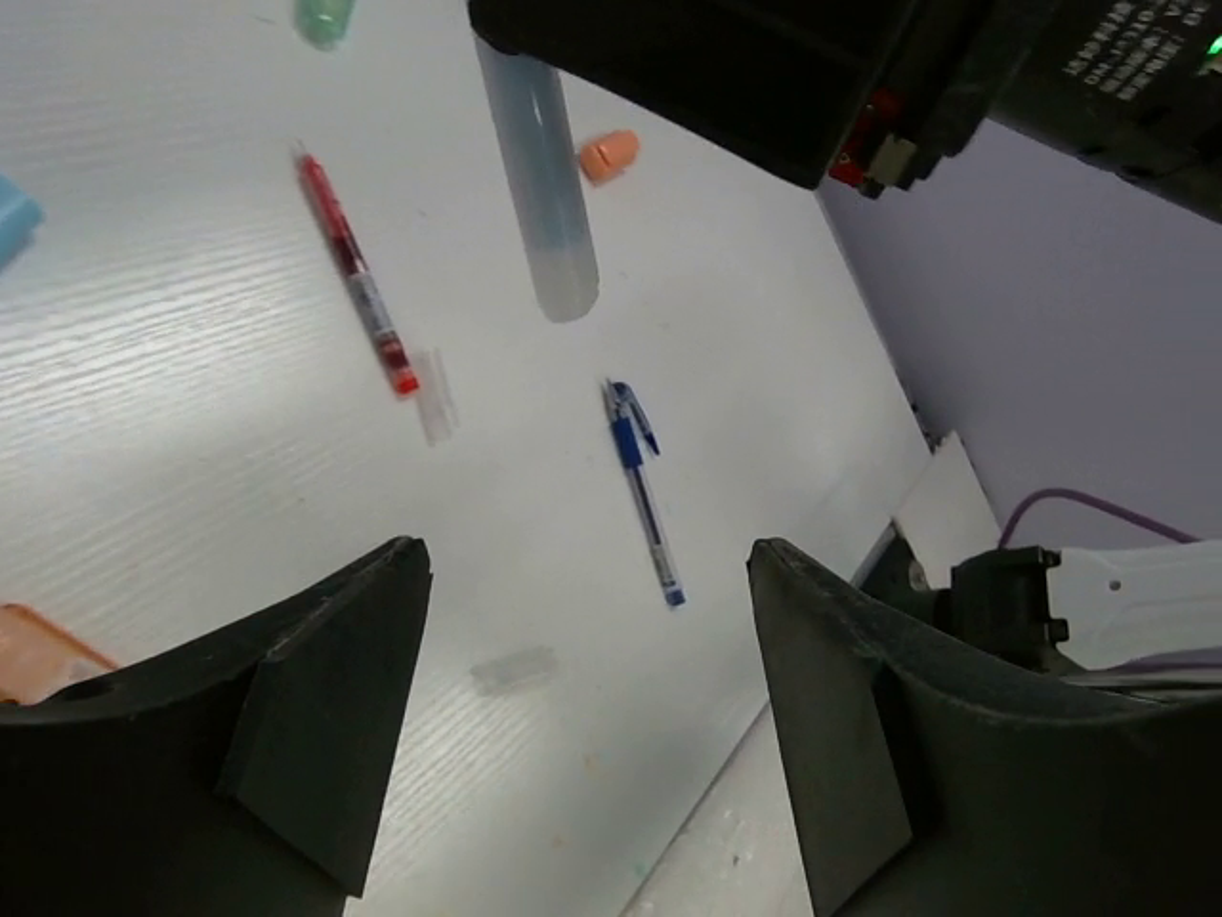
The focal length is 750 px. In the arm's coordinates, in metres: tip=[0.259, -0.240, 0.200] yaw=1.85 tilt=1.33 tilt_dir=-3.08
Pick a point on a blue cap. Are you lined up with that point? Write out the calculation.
Blue cap: at (20, 211)
Spot straight below the gripper: (272, 647)
Gap right in the picture ~ -0.110 m
Gap up in the picture ~ 0.131 m
Picture right, in the arm's axes = (cos(yaw), sin(yaw)) = (cos(1.85), sin(1.85)) = (-0.276, 0.961)
Picture up, in the arm's axes = (-sin(yaw), cos(yaw)) = (-0.961, -0.276)
Move = gap right * picture right + gap up * picture up = -0.110 * (-0.276, 0.961) + 0.131 * (-0.961, -0.276) = (-0.096, -0.142) m
Target = tip + move = (0.259, -0.240) + (-0.096, -0.142) = (0.163, -0.382) m
Length of the move = sqrt((-0.096)**2 + (-0.142)**2) = 0.171 m
Lined up (within 0.02 m)? 0.171 >= 0.02, so no
